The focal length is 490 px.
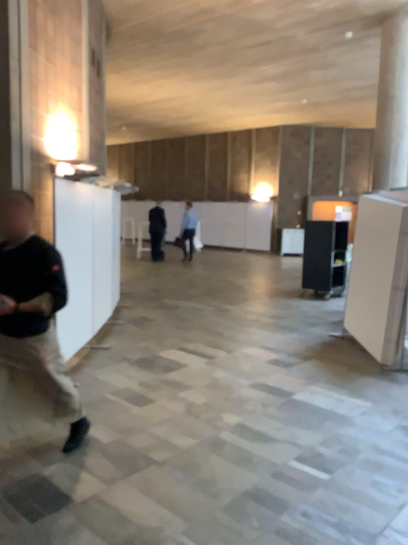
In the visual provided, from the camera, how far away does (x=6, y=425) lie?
9.95 feet

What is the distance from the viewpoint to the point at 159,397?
171 inches

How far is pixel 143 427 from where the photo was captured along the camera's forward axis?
3766mm

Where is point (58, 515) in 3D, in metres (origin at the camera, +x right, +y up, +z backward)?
(-0.80, -1.33, -2.70)

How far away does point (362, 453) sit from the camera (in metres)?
3.46

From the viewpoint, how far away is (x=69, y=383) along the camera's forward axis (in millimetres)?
3378

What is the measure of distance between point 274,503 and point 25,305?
6.10 ft

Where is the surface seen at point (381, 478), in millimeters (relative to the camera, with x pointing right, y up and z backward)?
(1131, -1313, -3140)

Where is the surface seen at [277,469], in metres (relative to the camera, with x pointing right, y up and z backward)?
(0.48, -1.29, -3.23)

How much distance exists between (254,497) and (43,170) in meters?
3.45

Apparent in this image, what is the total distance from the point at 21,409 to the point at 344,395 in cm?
280

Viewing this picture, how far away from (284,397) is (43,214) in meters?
2.87

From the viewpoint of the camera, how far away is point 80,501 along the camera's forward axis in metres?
2.83

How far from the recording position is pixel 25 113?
4.31m

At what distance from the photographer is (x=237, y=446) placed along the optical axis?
3522 mm

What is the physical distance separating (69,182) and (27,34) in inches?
54.3

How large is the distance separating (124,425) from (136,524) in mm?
1179

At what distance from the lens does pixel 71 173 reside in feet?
15.7
